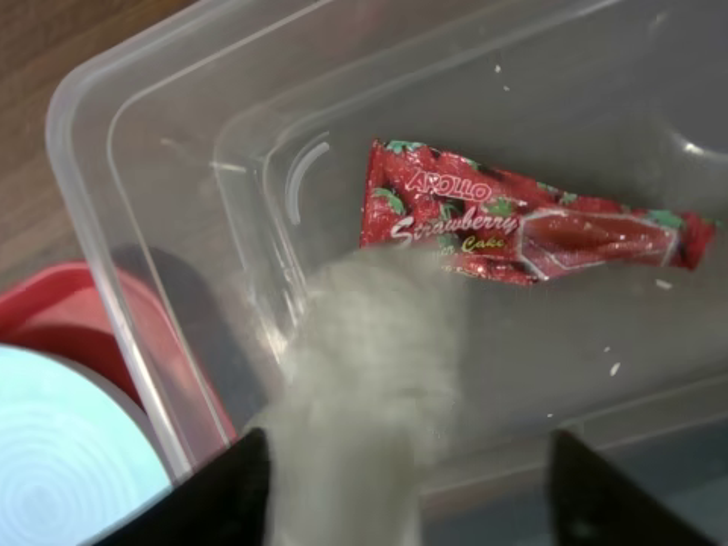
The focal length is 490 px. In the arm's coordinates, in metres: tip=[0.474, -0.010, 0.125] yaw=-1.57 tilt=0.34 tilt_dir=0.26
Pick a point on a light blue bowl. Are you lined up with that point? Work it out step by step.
Light blue bowl: pixel (44, 463)
Going straight down, the gripper lands at: (434, 323)
Error right in the image: about -0.200 m
Error up in the image: about -0.081 m
Image right, in the arm's axes = (cos(yaw), sin(yaw)) = (cos(-1.57), sin(-1.57)) = (0.001, -1.000)
Image up, in the arm's axes = (-sin(yaw), cos(yaw)) = (1.000, 0.001)
Move = error right * image right + error up * image up = -0.200 * (0.001, -1.000) + (-0.081) * (1.000, 0.001) = (-0.081, 0.200) m
Goal = tip + move = (0.474, -0.010) + (-0.081, 0.200) = (0.393, 0.190) m
Distance to move = sqrt((-0.081)^2 + 0.200^2) = 0.216 m
Lined up (within 0.02 m)? 0.216 >= 0.02, so no
